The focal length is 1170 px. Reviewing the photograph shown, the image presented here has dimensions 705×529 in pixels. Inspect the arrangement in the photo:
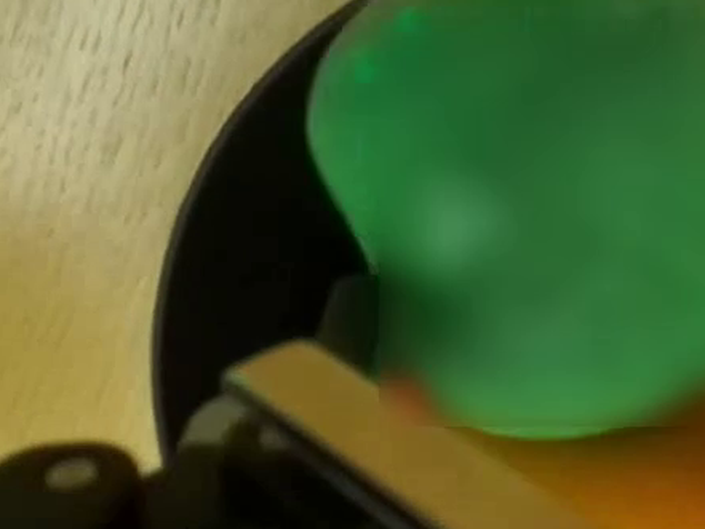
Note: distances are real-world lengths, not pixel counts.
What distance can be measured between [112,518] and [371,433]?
0.024 m

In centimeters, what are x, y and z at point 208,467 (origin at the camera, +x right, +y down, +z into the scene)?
(-1.3, 1.9, 11.7)

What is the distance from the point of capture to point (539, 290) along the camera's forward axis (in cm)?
14.3

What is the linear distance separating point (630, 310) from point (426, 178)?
0.030 meters

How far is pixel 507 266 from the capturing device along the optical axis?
0.143 metres

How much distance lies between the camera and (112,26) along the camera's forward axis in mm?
280

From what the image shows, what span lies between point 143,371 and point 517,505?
0.726 ft

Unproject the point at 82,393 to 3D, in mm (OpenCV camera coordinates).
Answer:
(-67, 32, 310)

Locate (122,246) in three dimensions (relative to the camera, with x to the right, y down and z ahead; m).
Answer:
(-0.055, -0.005, 0.296)

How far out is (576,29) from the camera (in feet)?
0.468

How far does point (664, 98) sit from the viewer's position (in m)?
0.140

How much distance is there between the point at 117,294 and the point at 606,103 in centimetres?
18.5

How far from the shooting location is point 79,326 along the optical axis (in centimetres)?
30.5

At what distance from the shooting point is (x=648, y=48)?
0.464ft

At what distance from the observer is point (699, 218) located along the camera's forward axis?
14.1cm

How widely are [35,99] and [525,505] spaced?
0.224 m

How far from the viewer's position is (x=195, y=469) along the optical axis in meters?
0.117

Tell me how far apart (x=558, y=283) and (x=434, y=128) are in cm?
2.5
